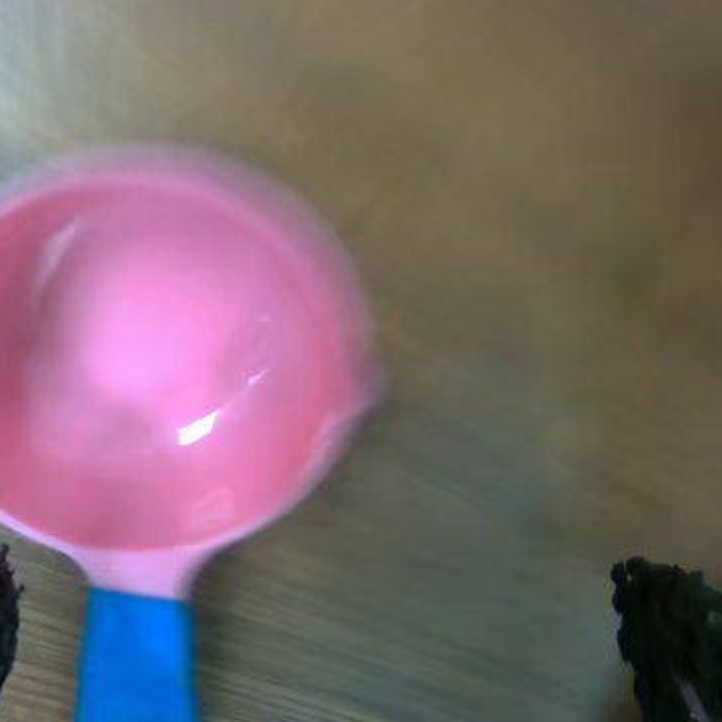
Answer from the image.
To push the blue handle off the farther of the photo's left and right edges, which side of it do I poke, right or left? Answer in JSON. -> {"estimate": "left"}
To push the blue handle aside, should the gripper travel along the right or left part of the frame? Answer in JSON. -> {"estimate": "left"}
